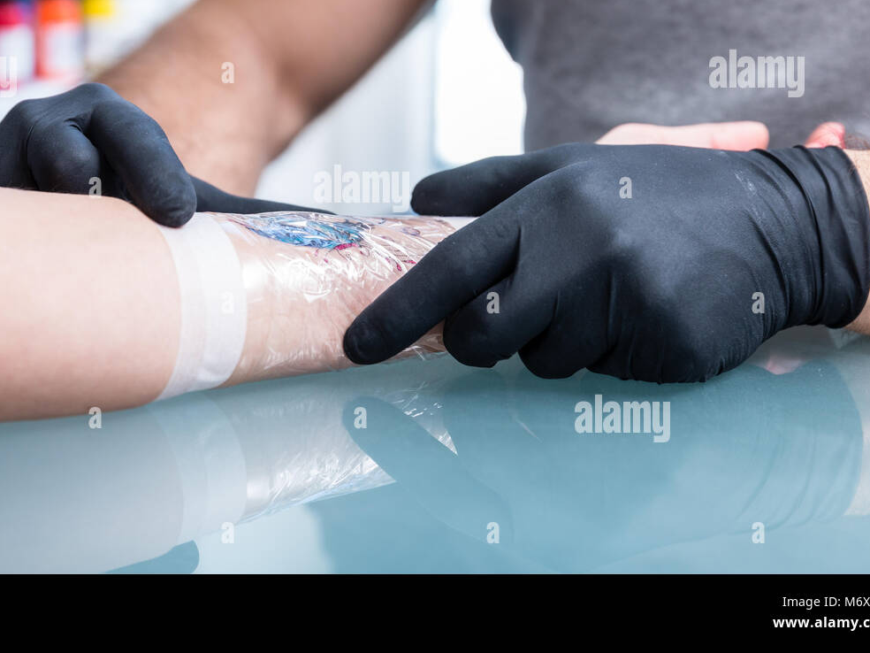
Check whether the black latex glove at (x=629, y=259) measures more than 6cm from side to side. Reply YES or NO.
YES.

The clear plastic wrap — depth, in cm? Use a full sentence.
By my estimate, the clear plastic wrap is 63cm from the camera.

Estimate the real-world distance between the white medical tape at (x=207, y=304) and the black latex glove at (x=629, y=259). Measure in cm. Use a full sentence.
distance from the white medical tape at (x=207, y=304) to the black latex glove at (x=629, y=259) is roughly 16cm

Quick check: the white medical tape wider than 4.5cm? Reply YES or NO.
NO.

